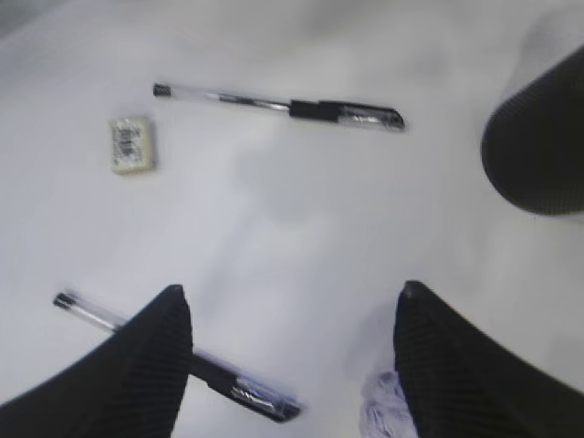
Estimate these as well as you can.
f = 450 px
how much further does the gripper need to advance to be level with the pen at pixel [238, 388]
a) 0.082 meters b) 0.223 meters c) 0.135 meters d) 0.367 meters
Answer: a)
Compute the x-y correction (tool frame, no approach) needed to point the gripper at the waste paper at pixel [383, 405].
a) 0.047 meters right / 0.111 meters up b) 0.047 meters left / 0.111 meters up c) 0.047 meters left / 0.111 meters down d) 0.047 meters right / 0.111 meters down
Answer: d)
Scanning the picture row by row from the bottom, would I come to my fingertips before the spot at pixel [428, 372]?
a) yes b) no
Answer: b)
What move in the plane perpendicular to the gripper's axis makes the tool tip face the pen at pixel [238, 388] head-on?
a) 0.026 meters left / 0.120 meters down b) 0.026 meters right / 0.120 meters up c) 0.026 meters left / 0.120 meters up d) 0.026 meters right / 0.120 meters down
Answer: a)
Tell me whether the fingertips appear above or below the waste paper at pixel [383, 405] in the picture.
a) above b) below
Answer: a)
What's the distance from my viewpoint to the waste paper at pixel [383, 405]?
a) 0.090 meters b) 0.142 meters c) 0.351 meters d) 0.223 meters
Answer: d)
